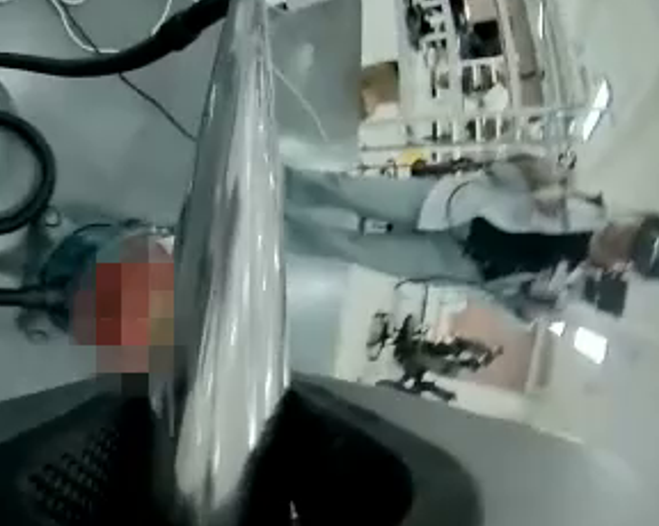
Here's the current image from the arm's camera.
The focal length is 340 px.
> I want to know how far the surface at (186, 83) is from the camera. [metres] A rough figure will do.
1.08 metres
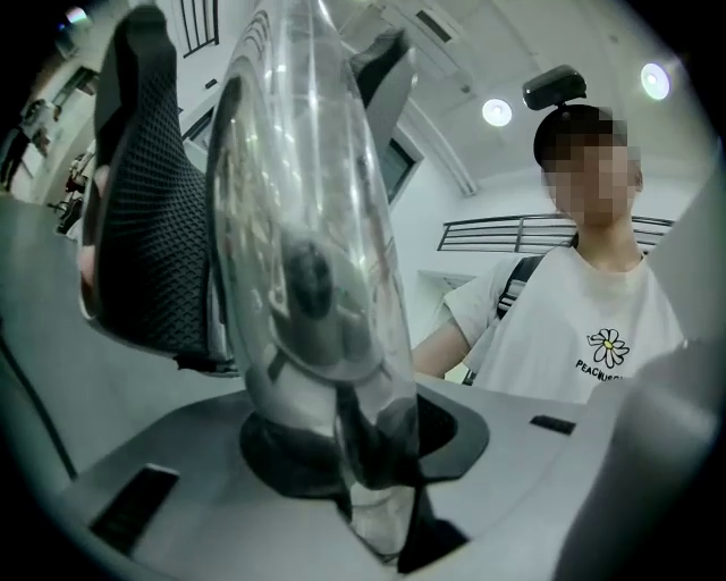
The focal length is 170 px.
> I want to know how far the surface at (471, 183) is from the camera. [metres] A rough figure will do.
3.55 metres
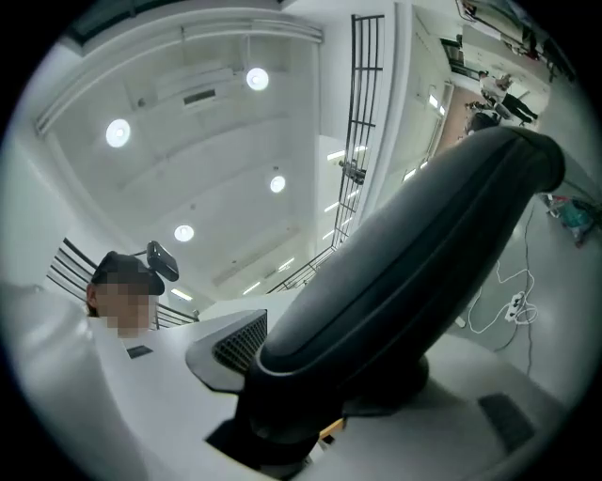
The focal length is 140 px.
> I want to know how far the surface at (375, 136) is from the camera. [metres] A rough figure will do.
2.54 metres
